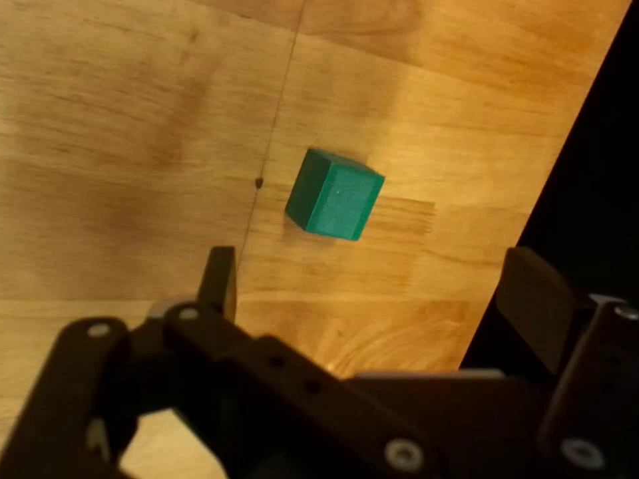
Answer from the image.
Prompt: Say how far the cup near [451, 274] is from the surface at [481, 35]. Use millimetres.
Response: I can't find the cup in this picture.

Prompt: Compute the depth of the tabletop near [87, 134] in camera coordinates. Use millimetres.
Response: 248 millimeters.

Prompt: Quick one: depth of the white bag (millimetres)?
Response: I'd need a view that shows the white bag, and this one doesn't.

